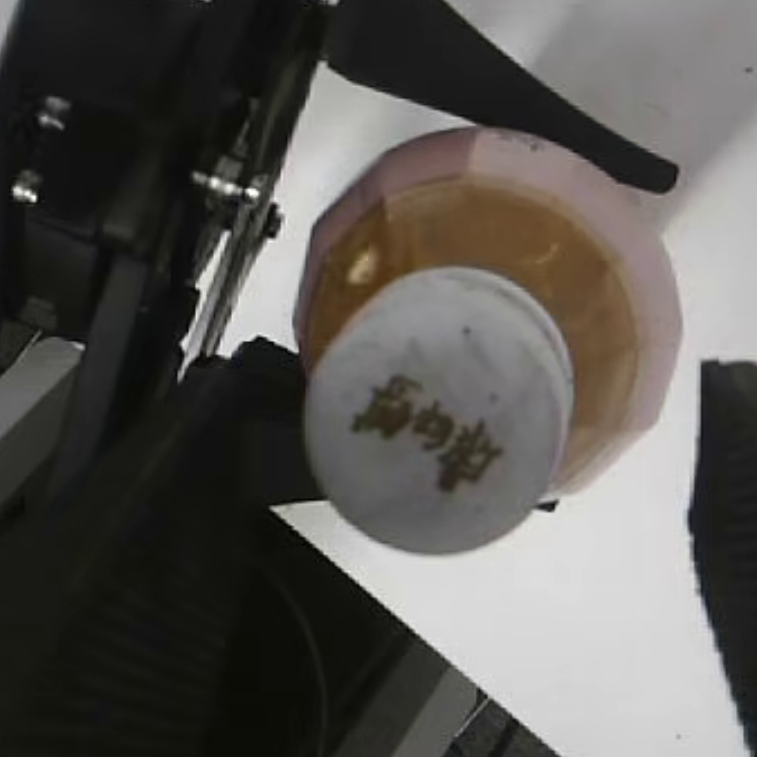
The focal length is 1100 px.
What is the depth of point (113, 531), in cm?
8.5
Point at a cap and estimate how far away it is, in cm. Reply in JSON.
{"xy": [434, 412], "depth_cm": 11.5}
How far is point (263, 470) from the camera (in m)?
0.187
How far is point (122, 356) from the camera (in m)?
0.184
